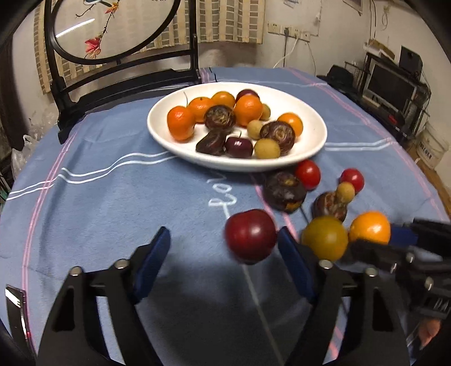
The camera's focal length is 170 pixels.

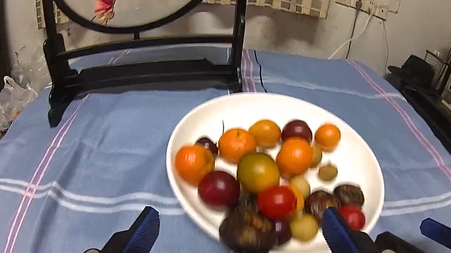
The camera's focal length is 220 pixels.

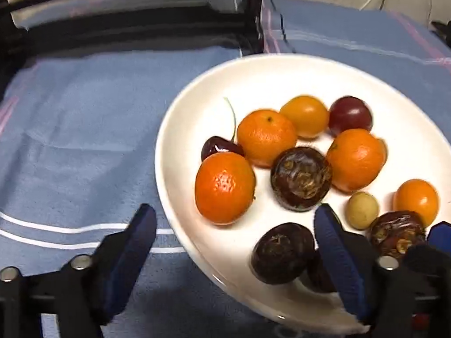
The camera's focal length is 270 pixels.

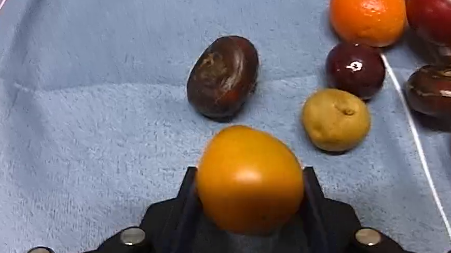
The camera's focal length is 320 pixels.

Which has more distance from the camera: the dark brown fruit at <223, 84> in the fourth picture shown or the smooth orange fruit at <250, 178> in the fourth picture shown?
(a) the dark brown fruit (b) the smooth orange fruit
(a)
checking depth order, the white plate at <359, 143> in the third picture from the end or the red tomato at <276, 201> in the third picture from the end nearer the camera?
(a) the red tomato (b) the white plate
(a)
